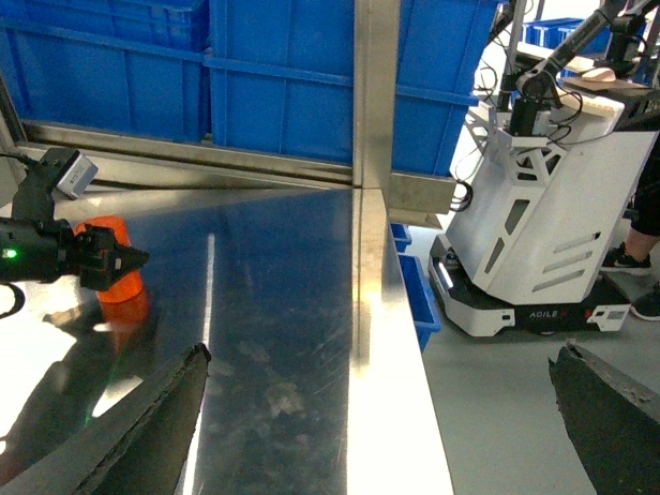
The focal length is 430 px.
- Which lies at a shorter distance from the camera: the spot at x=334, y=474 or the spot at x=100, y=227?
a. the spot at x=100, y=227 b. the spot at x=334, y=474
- b.
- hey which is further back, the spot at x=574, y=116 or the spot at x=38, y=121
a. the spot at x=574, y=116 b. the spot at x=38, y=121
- a.
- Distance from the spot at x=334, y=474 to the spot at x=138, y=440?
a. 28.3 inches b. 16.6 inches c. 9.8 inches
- c.
